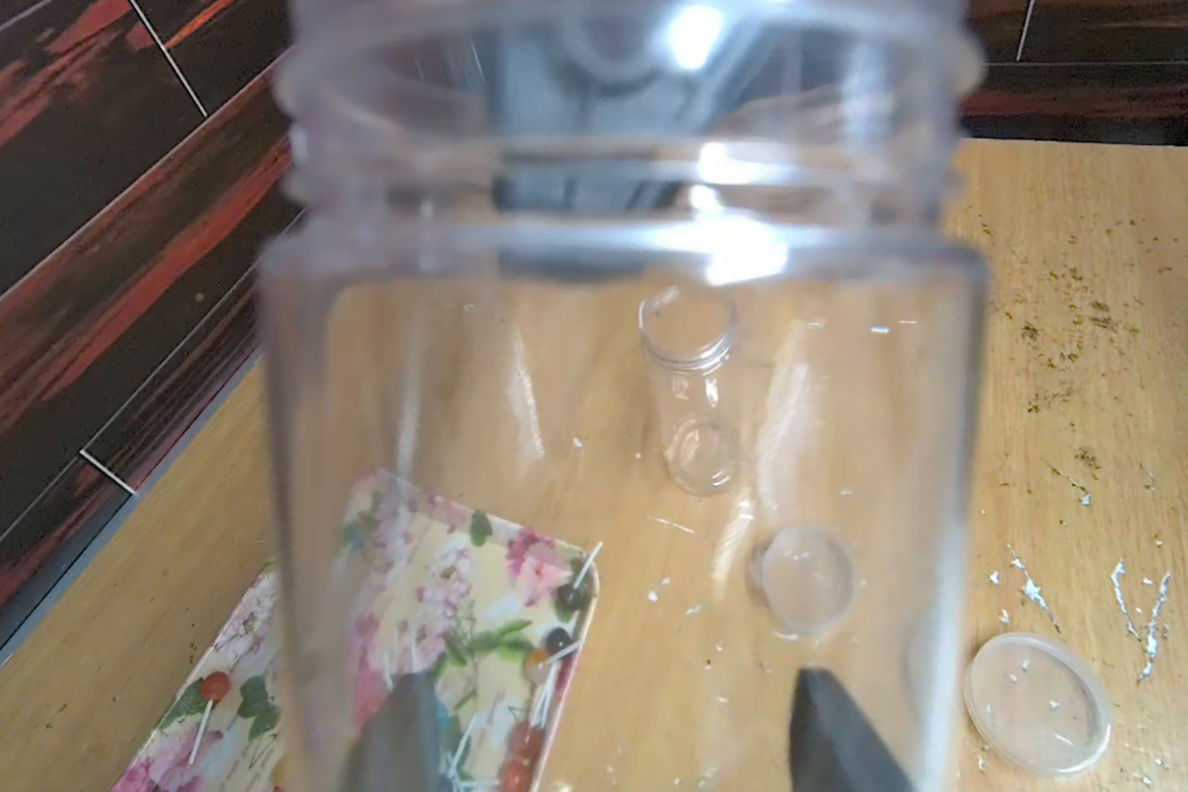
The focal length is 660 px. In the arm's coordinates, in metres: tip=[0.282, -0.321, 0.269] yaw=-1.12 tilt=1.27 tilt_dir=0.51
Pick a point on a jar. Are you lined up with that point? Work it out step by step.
Jar: pixel (615, 350)
Going straight down, the gripper lands at: (604, 708)
Offset right in the picture ≈ 0.011 m
Offset up in the picture ≈ 0.023 m
Picture right, in the arm's axes = (cos(yaw), sin(yaw)) = (cos(-1.12), sin(-1.12)) = (0.436, -0.900)
Picture up, in the arm's axes = (-sin(yaw), cos(yaw)) = (0.900, 0.436)
Move = offset right × picture right + offset up × picture up = 0.011 × (0.436, -0.900) + 0.023 × (0.900, 0.436) = (0.025, 0.000) m
Target = tip + move = (0.282, -0.321) + (0.025, 0.000) = (0.307, -0.321) m
Distance to move = √(0.025² + 0.000²) = 0.025 m
Lined up (within 0.02 m)? 0.025 ≥ 0.02, so no
